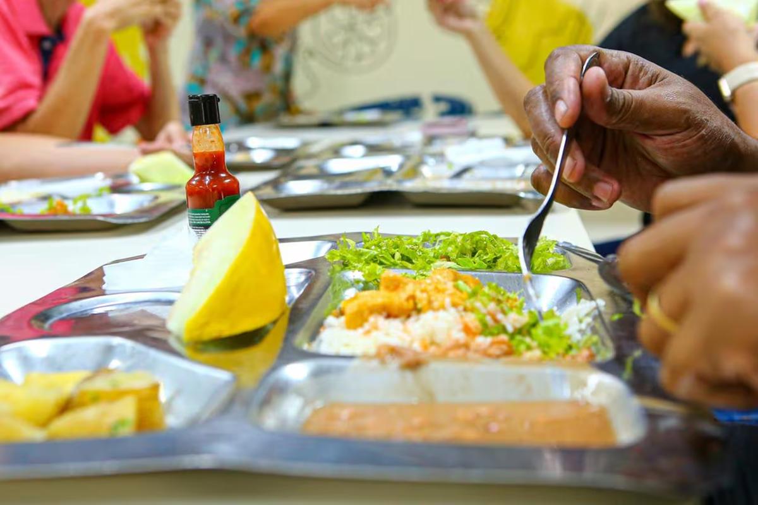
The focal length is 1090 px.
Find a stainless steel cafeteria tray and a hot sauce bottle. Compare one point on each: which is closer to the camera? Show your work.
Stainless steel cafeteria tray: at (398, 180), depth ≈ 132.4 cm
Hot sauce bottle: at (208, 166), depth ≈ 90.4 cm
Compare the depths: 90.4 < 132.4
Closer to the camera: hot sauce bottle
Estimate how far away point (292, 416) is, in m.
0.71
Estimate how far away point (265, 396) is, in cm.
70.3
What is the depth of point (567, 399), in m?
0.70
